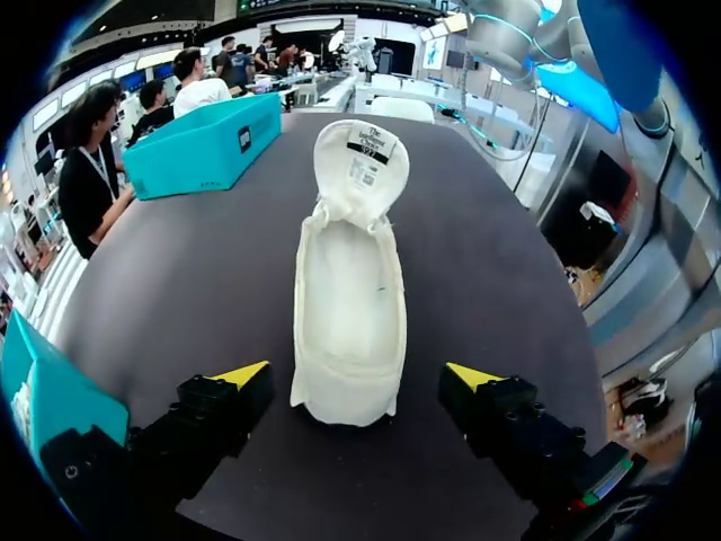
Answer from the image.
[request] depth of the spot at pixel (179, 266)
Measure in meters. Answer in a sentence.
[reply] The distance from the camera to the spot at pixel (179, 266) is 0.270 m.
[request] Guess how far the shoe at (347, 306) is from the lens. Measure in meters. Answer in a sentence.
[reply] The depth of the shoe at (347, 306) is 0.232 m.
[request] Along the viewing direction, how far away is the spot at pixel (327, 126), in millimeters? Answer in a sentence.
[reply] From the lens, the spot at pixel (327, 126) is about 150 mm away.
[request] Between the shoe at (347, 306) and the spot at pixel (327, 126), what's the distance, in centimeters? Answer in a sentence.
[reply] Between the shoe at (347, 306) and the spot at pixel (327, 126), the distance is 16.2 cm.
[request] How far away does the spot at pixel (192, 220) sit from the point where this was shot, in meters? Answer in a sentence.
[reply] Seen from the camera, the spot at pixel (192, 220) lies at a depth of 0.333 m.
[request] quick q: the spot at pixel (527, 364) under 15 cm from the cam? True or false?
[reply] false
